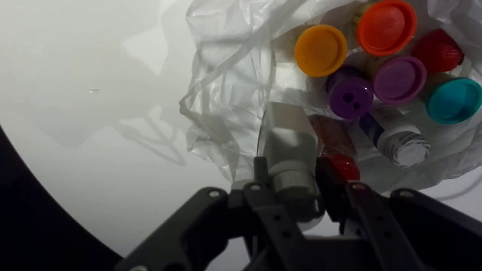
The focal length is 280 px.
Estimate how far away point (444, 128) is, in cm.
32.3
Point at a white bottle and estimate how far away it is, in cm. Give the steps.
Location: (394, 134)
Edges: (380, 152), (409, 121)
Size in pixels = √((409 - 380)² + (152 - 121)²) = 42 px
Actual size ≈ 4.5 cm
Distance from the camera = focal length × actual size / size in pixels = 280 × 4.5 / 42 = 30.0 cm
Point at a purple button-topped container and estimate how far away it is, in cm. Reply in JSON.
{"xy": [348, 89], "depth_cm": 29.1}
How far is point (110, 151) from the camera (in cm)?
44.4
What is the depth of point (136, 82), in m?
0.38
